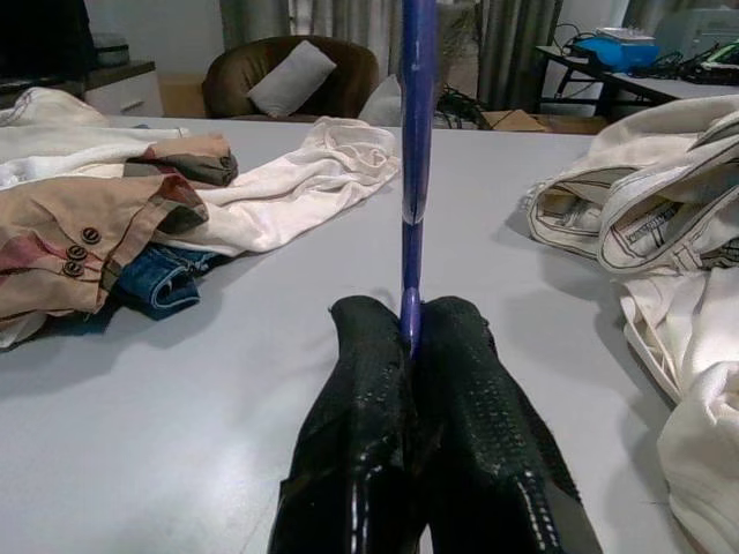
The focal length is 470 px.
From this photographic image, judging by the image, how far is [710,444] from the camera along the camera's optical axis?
0.19 m

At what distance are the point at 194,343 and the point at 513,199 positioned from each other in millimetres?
372

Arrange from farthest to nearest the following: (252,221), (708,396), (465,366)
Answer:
(252,221)
(708,396)
(465,366)

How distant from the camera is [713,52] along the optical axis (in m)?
1.31

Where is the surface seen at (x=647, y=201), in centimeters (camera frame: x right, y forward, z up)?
(20.2, 33.4, 5.2)

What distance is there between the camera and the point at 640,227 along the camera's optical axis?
332mm

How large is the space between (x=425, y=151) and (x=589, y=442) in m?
0.21

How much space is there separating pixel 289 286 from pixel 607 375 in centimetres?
22.4

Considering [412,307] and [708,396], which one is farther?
[708,396]

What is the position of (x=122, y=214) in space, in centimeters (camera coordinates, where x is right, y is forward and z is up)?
(-15.6, 28.8, 3.7)

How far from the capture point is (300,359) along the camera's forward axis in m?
0.28

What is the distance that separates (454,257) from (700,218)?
0.17 m

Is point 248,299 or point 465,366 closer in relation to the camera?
point 465,366

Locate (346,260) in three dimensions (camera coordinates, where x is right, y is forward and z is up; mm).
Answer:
(-20, 389, 10)

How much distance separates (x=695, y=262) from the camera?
31.3 centimetres

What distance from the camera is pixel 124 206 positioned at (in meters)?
0.29

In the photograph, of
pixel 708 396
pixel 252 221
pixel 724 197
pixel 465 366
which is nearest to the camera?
pixel 465 366

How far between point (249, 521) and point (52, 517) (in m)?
0.08

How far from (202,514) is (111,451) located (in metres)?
0.06

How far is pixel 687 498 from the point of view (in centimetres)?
19.6

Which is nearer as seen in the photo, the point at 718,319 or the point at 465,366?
the point at 465,366

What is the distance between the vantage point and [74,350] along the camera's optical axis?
0.28m

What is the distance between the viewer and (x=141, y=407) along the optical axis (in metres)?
0.25
